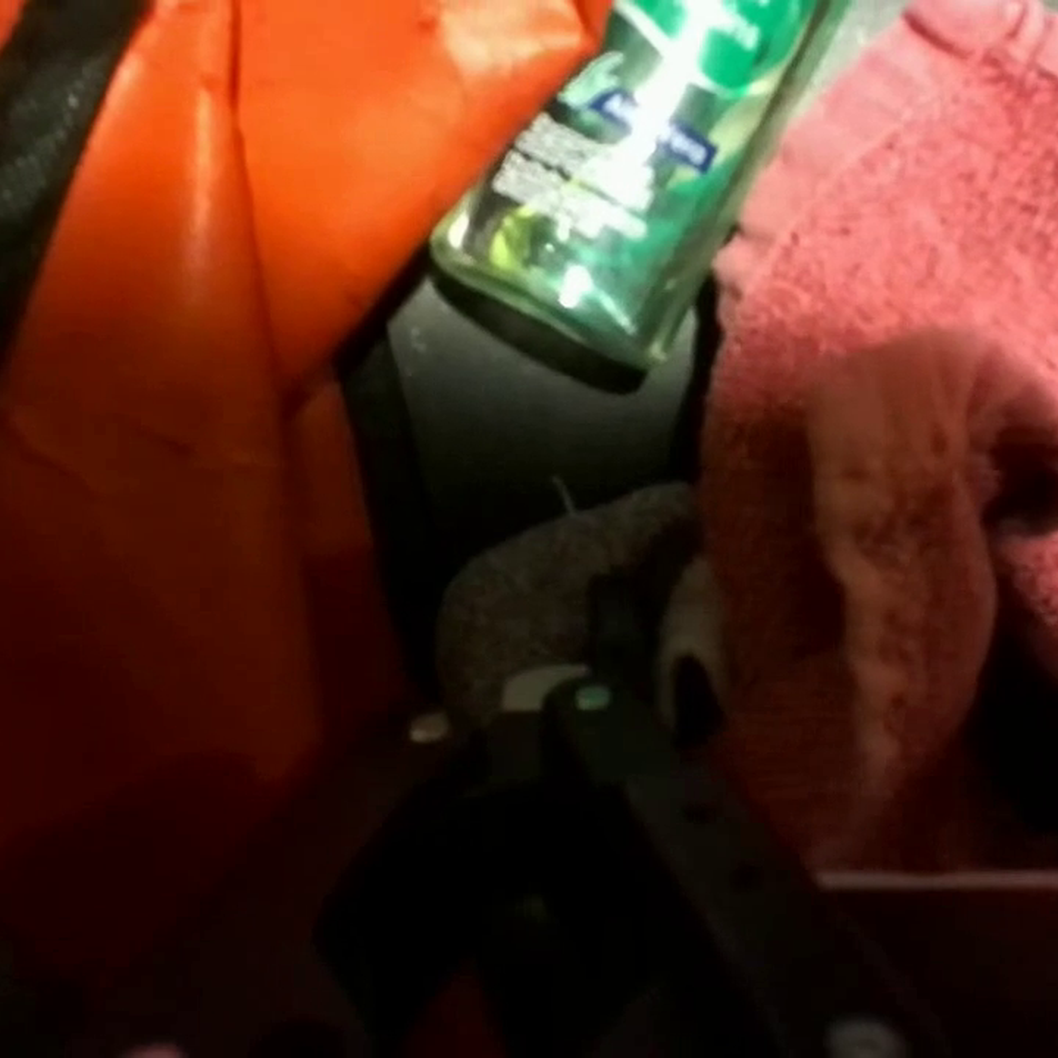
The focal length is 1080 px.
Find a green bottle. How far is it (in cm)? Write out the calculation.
Location: (582, 232)
Endpoints: (557, 95), (743, 190)
Apparent span = sqrt((743 - 557)^2 + (190 - 95)^2) = 209 px
Actual span: about 3.0 cm
Depth = focal length * actual span / apparent span = 1080 * 3.0 / 209 = 15.5 cm
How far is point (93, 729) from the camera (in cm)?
13.8
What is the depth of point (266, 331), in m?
0.145
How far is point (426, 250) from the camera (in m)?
0.168
